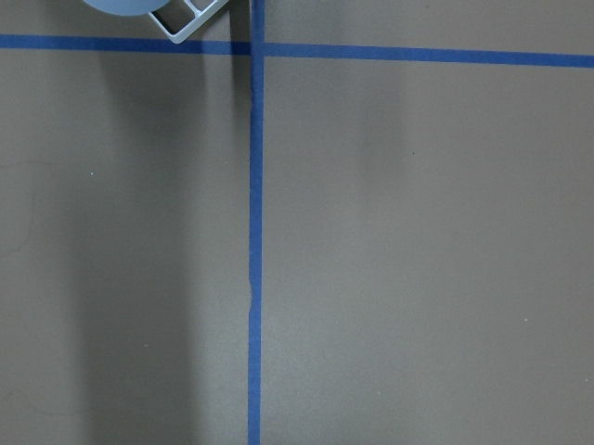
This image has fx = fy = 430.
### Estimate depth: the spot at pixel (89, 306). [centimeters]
Around 33.5 centimeters.

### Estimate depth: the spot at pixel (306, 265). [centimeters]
Around 34.5 centimeters.

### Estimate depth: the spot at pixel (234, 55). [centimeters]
Around 32.9 centimeters.

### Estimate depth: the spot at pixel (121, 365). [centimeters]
Around 34.0 centimeters.

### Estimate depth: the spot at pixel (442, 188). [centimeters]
Around 34.9 centimeters.

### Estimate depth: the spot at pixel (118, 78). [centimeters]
Around 32.4 centimeters.

